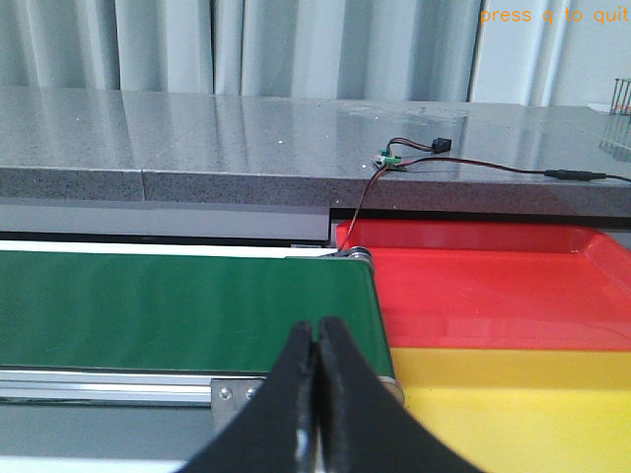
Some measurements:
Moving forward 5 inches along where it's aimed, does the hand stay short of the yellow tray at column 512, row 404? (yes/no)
Yes.

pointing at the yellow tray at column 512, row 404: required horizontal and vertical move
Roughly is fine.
6 inches to the right, 7 inches down.

